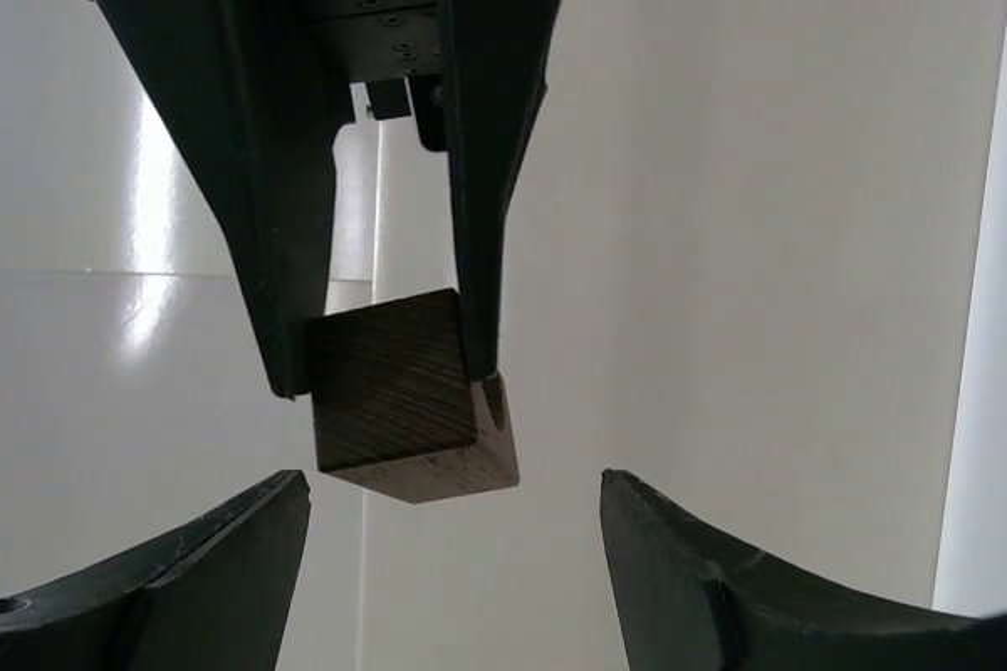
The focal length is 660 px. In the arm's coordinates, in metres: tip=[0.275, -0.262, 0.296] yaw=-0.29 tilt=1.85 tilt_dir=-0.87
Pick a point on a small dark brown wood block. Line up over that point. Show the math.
Small dark brown wood block: at (420, 435)
Going straight down, the gripper lands at: (448, 483)
Offset right in the image ≈ -0.025 m
Offset up in the image ≈ -0.022 m (measured in the arm's xy plane; from this camera angle, the point appears above the landing spot)
Image right, in the arm's axes = (cos(yaw), sin(yaw)) = (cos(-0.29), sin(-0.29)) = (0.958, -0.286)
Image up, in the arm's axes = (-sin(yaw), cos(yaw)) = (0.286, 0.958)
Move = offset right * image right + offset up * image up = -0.025 * (0.958, -0.286) + (-0.022) * (0.286, 0.958) = (-0.030, -0.014) m
New position = tip + move = (0.275, -0.262) + (-0.030, -0.014) = (0.245, -0.276) m
Distance to move = sqrt((-0.030)^2 + (-0.014)^2) = 0.033 m
Already lined up (within 0.02 m)? 0.033 >= 0.02, so no
